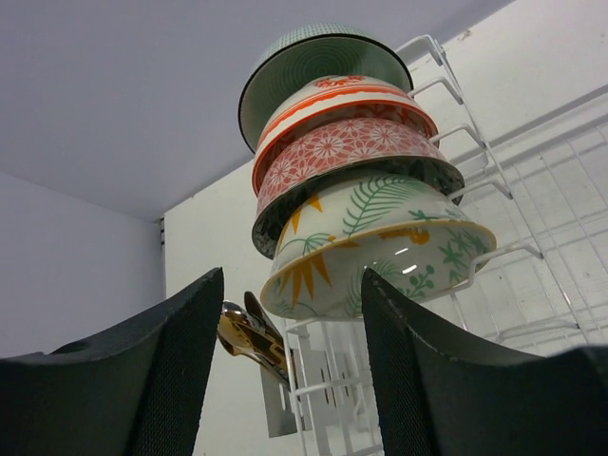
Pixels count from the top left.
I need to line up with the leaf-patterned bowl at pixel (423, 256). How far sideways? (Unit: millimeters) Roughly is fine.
78 millimeters right
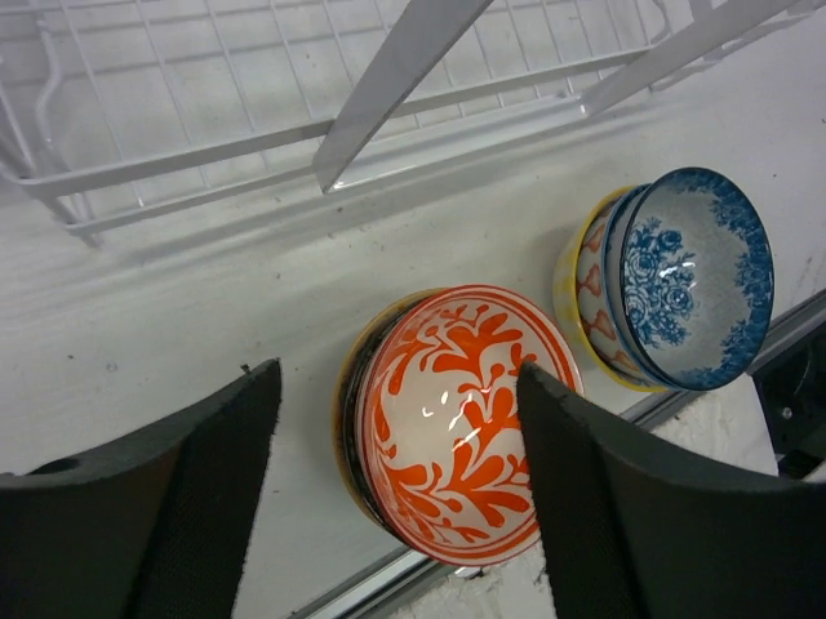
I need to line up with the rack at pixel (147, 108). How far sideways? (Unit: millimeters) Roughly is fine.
123 millimeters left
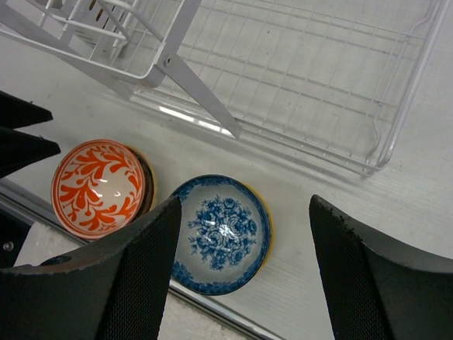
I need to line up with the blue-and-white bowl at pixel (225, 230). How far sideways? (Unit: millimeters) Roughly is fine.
25 millimeters left
